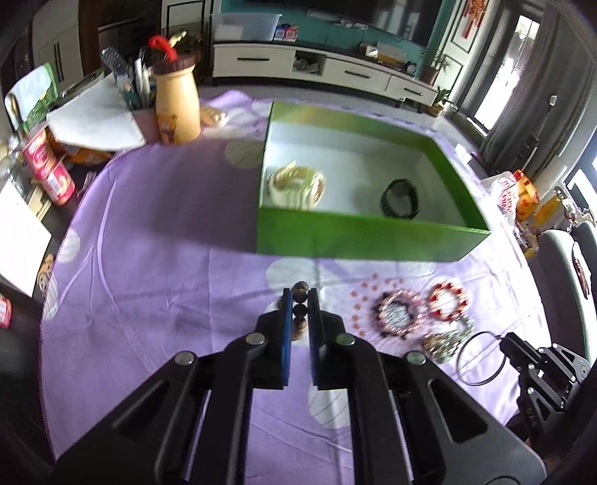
depth of the point at (x=312, y=71)
In meters, please. Digits only.

1.474

depth of the point at (x=434, y=118)
In meters, please. Digits only.

1.972

depth of the point at (x=194, y=201)
In meters, please. Digits only.

0.248

